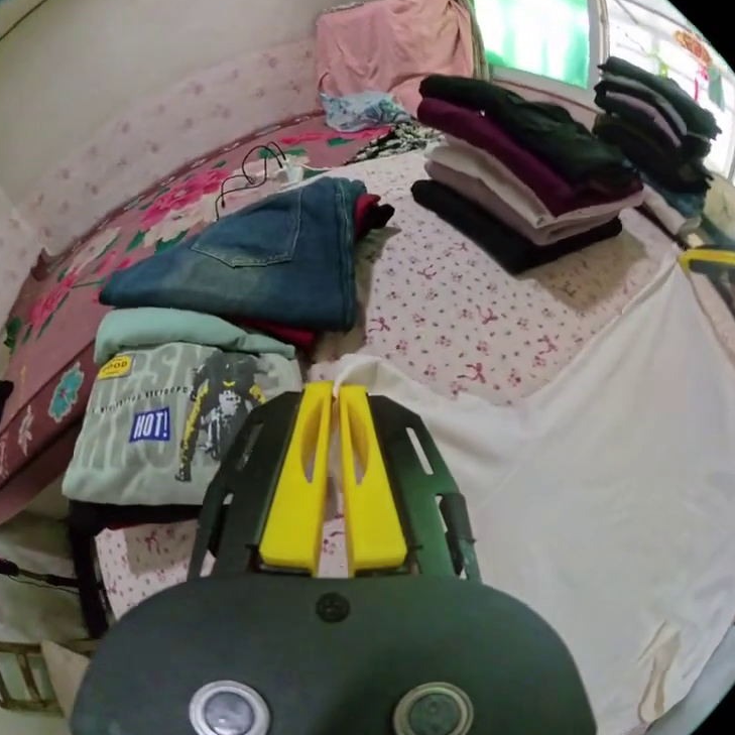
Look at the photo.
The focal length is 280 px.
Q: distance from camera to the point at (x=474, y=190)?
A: Around 34.6 centimetres.
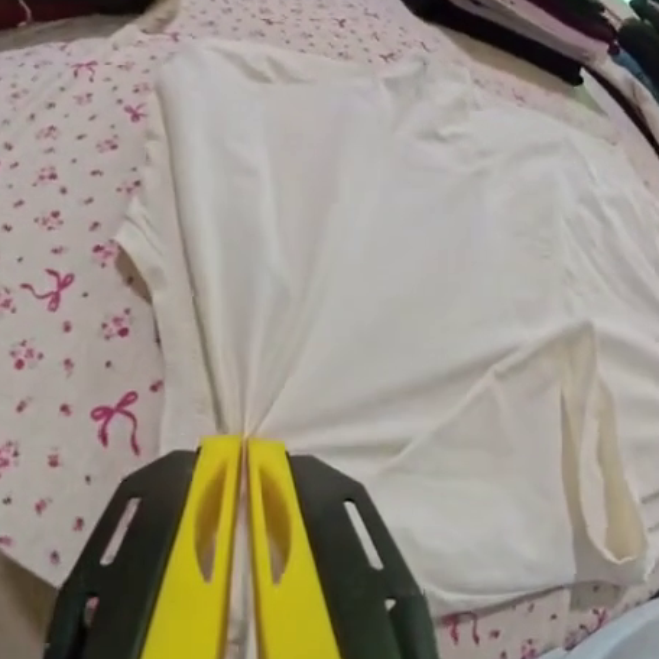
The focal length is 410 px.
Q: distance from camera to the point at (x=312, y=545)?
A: Around 7.6 centimetres.
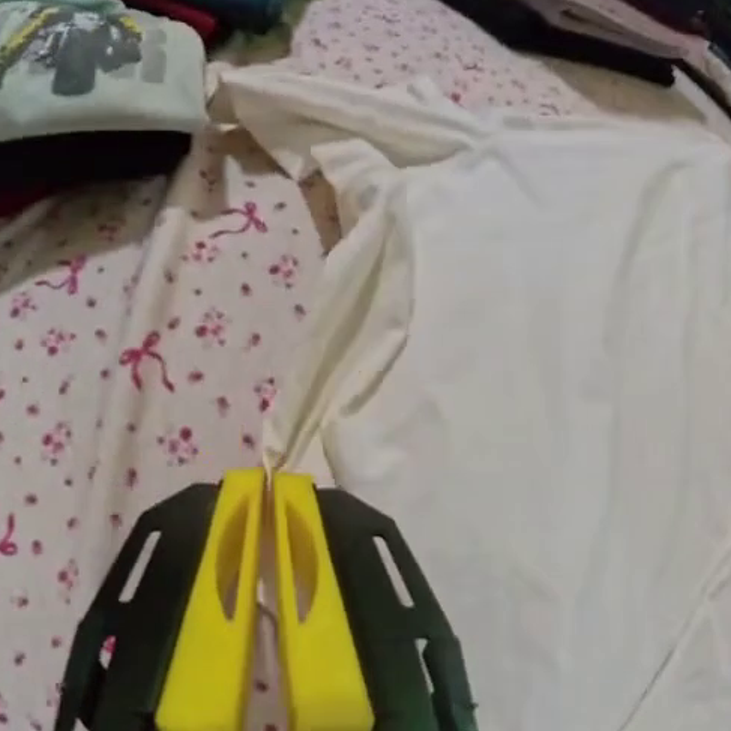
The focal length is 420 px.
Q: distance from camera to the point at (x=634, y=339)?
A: Around 21.6 centimetres.
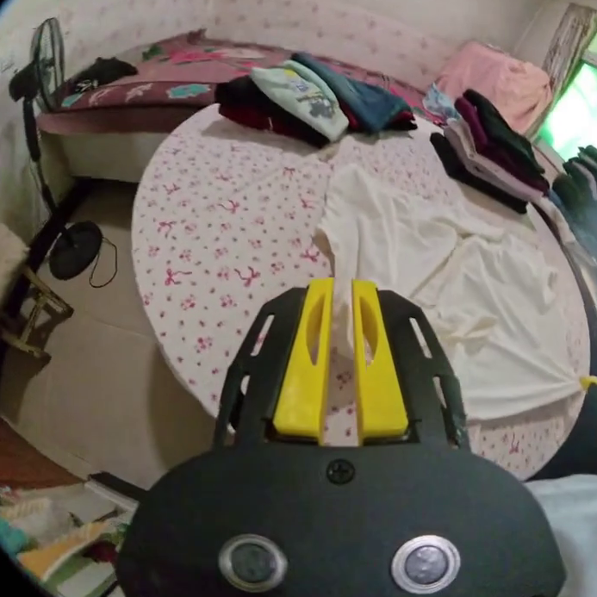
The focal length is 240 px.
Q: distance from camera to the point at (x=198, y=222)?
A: Around 28.8 centimetres.
